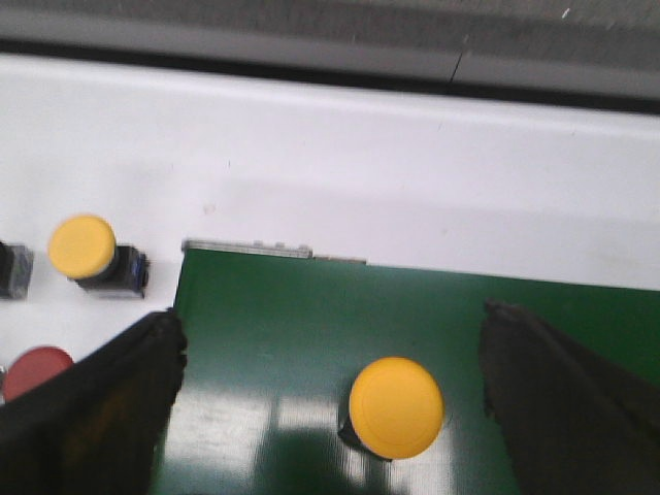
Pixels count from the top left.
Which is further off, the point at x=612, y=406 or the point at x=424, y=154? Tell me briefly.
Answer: The point at x=424, y=154, by depth.
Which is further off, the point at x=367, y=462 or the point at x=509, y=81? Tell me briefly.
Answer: The point at x=509, y=81, by depth.
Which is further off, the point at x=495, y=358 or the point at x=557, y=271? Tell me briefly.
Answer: The point at x=557, y=271, by depth.
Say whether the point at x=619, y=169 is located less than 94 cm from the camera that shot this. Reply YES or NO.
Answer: YES
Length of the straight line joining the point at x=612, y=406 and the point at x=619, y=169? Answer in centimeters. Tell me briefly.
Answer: Estimated: 38.7 cm.
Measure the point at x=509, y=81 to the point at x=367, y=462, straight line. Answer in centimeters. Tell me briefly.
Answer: Close to 30.7 cm.
